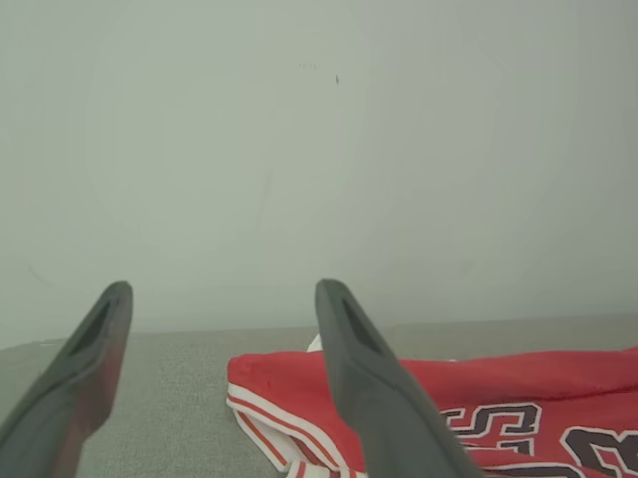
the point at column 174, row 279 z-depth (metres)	0.590
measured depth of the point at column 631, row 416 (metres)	0.310
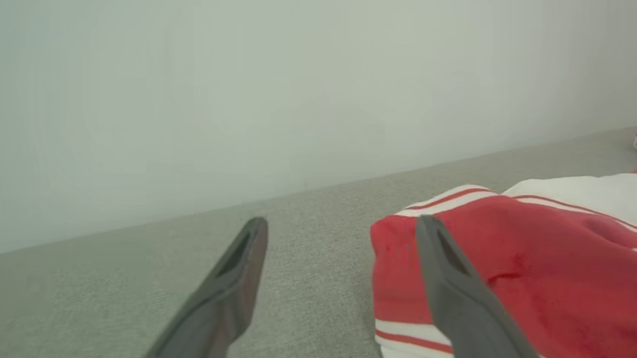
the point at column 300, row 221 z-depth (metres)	0.334
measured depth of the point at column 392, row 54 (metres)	0.526
